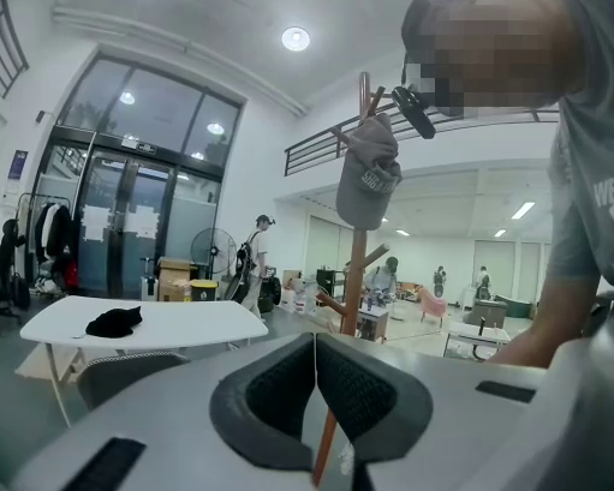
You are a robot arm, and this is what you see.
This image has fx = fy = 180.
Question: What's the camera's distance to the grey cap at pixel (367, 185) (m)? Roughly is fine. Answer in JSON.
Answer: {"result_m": 0.3}

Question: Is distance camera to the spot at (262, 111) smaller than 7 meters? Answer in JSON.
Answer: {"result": true}

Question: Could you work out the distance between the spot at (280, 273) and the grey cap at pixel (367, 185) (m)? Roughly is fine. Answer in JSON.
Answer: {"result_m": 4.0}

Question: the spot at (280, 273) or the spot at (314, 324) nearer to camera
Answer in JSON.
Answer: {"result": "spot at (314, 324)"}

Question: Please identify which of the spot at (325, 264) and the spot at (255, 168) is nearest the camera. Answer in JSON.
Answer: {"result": "spot at (255, 168)"}

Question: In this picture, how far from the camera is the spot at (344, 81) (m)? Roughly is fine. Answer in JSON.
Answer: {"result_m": 2.9}

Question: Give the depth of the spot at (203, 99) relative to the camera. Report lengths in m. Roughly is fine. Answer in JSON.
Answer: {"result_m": 2.9}

